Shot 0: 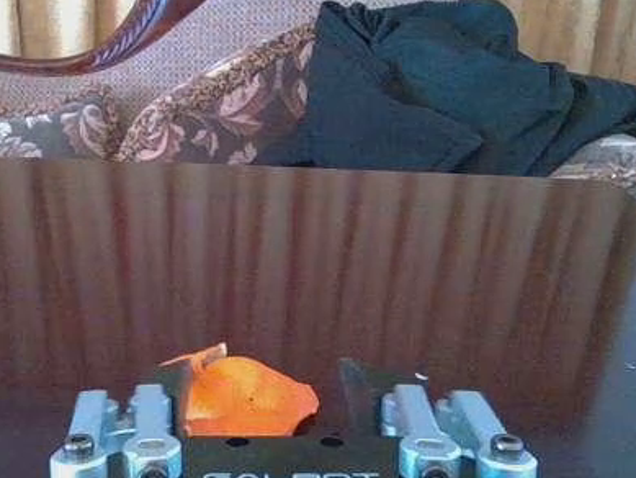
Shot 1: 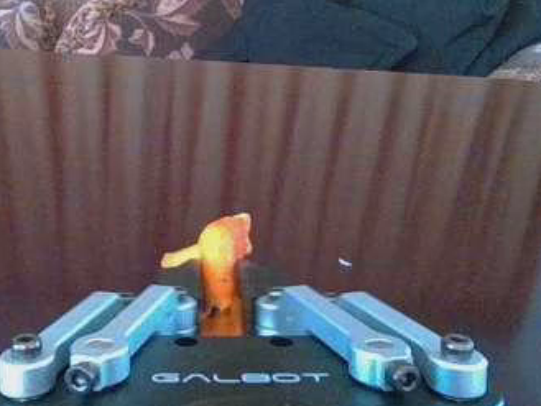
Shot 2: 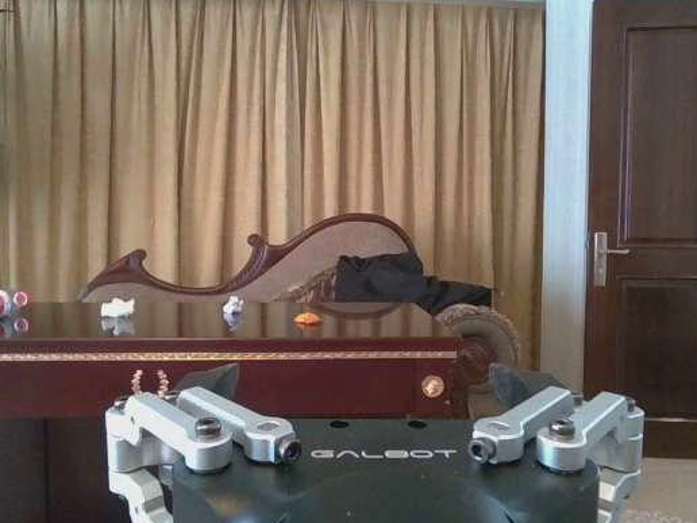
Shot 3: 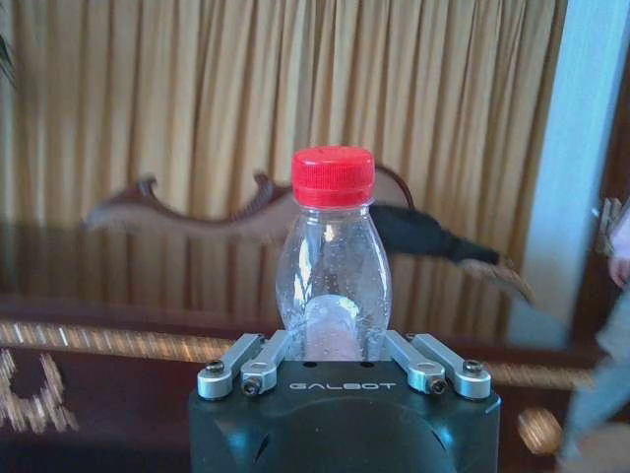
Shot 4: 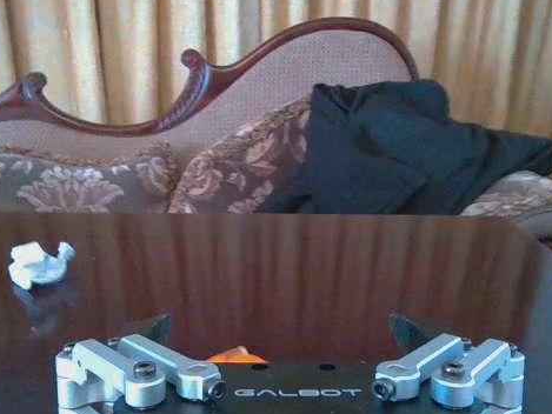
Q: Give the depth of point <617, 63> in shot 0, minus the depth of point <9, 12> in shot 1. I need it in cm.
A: 95.5 cm
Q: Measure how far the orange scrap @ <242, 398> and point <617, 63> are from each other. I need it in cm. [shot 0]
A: approx. 240.8 cm
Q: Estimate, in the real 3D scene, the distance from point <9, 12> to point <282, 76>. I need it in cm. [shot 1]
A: approx. 110.1 cm
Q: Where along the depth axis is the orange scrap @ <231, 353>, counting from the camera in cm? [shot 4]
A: approx. 28.4 cm
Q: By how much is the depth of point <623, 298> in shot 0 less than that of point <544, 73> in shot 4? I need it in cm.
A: 186.3 cm
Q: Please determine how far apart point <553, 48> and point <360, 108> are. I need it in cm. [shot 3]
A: approx. 127.0 cm
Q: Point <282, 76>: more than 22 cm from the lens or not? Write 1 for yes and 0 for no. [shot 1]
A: 1
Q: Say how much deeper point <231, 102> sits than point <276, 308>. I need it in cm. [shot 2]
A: approx. 175.4 cm
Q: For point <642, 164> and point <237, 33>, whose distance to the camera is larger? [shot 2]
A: point <237, 33>
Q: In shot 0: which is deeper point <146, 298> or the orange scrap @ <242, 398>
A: point <146, 298>
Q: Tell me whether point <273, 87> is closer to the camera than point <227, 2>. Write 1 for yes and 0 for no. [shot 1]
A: 1
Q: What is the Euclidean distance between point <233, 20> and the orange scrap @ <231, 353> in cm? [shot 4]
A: approx. 193.8 cm
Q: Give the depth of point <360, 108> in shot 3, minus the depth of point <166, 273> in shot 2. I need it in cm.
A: -55.6 cm
